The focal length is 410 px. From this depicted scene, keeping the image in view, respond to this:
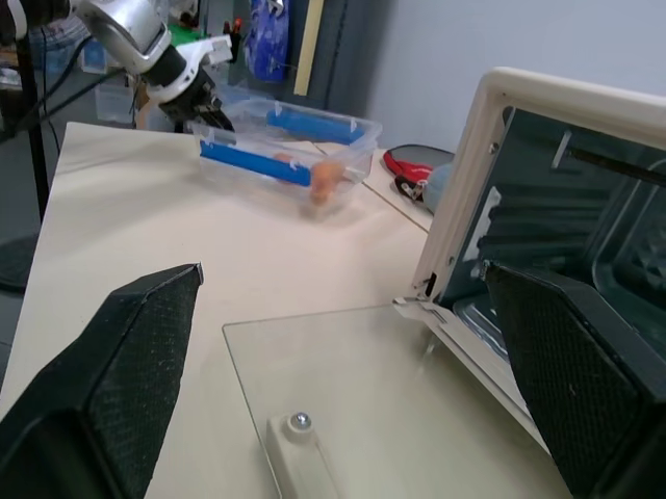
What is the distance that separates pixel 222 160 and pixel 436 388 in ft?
1.08

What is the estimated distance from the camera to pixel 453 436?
0.762 feet

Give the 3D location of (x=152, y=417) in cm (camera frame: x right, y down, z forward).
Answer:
(-3.0, 2.9, 7.0)

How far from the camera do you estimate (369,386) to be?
259 mm

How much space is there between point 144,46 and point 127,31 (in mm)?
23

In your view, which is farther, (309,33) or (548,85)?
(309,33)

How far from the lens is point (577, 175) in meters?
0.30

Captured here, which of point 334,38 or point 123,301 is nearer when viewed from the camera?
point 123,301

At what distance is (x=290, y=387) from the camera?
24.9 cm

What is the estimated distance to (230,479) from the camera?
0.19 metres

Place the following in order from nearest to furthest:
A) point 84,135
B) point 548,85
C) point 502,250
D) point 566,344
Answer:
point 566,344 → point 548,85 → point 502,250 → point 84,135

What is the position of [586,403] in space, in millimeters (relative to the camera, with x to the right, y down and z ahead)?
(41, 25, 64)

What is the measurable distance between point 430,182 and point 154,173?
35.7 cm

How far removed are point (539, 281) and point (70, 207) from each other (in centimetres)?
42.0

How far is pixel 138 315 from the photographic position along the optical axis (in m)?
0.07

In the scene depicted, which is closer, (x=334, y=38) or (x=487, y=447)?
(x=487, y=447)

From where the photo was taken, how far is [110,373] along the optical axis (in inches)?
2.30

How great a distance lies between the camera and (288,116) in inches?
22.44

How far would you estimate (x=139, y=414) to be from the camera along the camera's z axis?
0.07 m

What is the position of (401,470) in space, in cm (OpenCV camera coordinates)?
(3.8, 11.4, 20.8)

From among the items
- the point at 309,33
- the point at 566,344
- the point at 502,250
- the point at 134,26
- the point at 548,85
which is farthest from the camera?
the point at 309,33

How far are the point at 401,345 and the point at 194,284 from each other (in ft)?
0.75

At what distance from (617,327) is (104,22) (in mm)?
471
